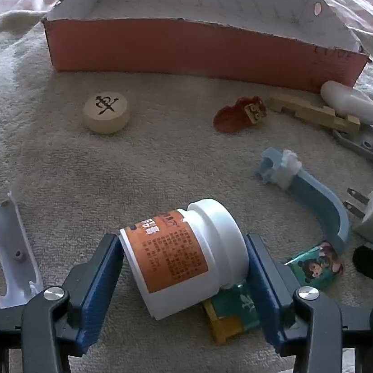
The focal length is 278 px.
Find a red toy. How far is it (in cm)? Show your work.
Position in the image: (239, 120)
Edges: (233, 104), (246, 128)
Size in the image = √((246 − 233)² + (128 − 104)²) = 27 px
Real size ≈ 1.9 cm
Distance from the camera = focal length × real size ÷ size in the image = 278 × 1.9 ÷ 27 = 19.6 cm
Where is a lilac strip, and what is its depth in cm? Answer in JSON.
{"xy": [11, 249], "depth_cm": 11.8}
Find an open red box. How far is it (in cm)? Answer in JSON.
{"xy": [206, 45], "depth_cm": 18.8}
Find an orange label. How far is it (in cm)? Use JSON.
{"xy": [187, 263], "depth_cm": 9.4}
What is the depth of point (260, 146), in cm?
18.1
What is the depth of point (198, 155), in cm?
17.0
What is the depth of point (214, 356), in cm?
10.2
